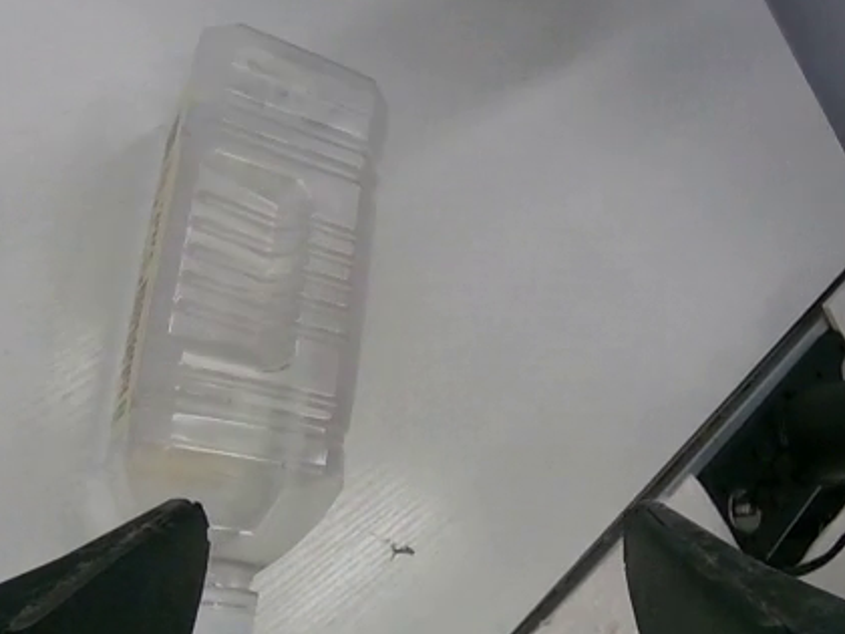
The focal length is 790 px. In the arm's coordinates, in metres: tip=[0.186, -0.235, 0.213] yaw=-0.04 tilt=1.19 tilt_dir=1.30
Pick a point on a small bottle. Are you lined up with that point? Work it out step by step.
Small bottle: at (236, 377)
Where the gripper would land if it went straight down: (221, 555)
Error right in the image ≈ -0.001 m
Error up in the image ≈ 0.060 m
Image right, in the arm's axes = (cos(yaw), sin(yaw)) = (cos(-0.04), sin(-0.04)) = (0.999, -0.040)
Image up, in the arm's axes = (-sin(yaw), cos(yaw)) = (0.040, 0.999)
Move = error right × image right + error up × image up = -0.001 × (0.999, -0.040) + 0.060 × (0.040, 0.999) = (0.001, 0.060) m
Goal = tip + move = (0.186, -0.235) + (0.001, 0.060) = (0.187, -0.175) m
Distance to move = √(0.001² + 0.060²) = 0.060 m
Lined up (within 0.02 m)? 0.060 ≥ 0.02, so no
